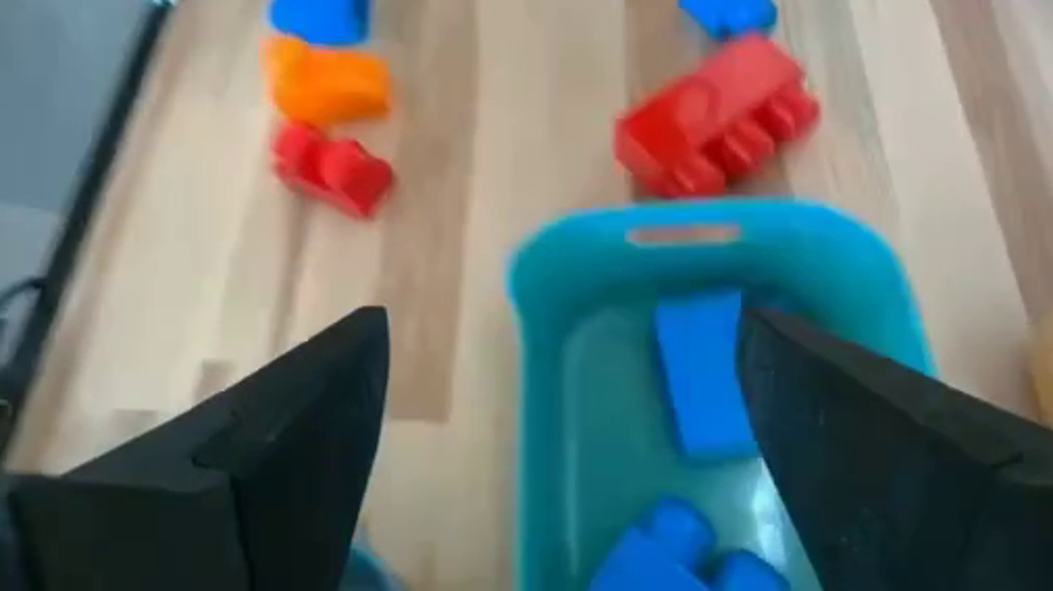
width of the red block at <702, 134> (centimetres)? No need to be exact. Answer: 6 cm
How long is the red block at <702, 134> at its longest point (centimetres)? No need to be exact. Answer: 10 cm
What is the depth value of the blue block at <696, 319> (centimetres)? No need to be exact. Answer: 29 cm
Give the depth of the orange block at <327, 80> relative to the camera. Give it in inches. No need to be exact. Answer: 15 in
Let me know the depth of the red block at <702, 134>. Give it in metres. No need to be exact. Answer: 0.33 m
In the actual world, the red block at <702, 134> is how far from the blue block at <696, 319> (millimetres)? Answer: 98 mm
